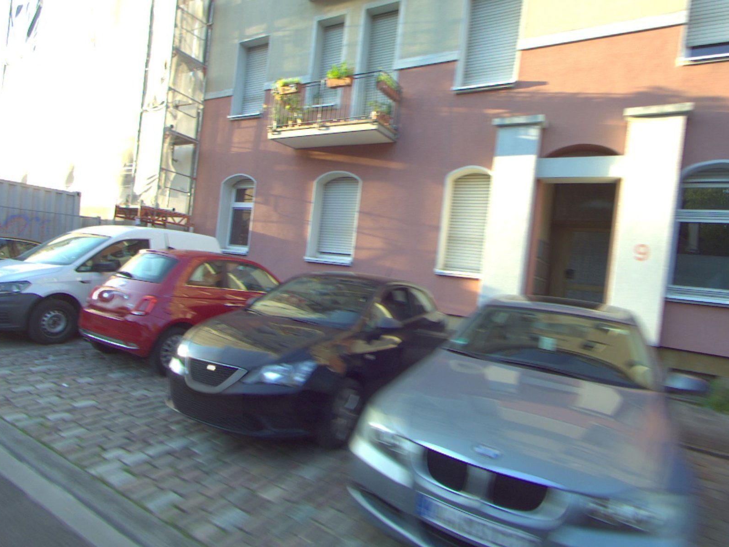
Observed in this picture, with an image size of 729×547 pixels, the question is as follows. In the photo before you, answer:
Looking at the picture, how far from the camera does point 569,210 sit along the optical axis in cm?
978

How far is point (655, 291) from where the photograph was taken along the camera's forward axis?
6.87 meters

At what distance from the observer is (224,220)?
12.5 meters

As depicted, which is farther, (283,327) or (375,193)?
(375,193)

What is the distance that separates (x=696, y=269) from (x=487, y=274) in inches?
125

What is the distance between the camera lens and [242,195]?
512 inches

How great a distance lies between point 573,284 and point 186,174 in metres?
10.7

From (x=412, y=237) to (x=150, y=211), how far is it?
6.89 m

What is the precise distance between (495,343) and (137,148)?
11.2 metres

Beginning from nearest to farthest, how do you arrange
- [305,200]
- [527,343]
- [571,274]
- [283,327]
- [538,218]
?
[283,327] < [527,343] < [538,218] < [571,274] < [305,200]

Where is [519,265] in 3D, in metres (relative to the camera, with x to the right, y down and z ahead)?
(2.71, -0.13, 7.89)

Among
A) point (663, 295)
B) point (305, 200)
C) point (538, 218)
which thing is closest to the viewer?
point (663, 295)

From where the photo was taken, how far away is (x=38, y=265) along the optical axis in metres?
6.46

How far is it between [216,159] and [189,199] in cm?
138

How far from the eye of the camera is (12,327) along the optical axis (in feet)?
19.1

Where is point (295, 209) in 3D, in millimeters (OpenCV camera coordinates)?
(-1676, -1490, 10940)

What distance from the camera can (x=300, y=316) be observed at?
175 inches

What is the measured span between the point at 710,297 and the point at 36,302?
32.5 feet

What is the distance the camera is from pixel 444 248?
30.1ft

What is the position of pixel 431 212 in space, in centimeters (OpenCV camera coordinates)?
(135, -118, 911)

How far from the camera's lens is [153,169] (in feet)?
43.4

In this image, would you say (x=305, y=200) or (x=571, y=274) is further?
(x=305, y=200)

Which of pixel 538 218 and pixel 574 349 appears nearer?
pixel 574 349
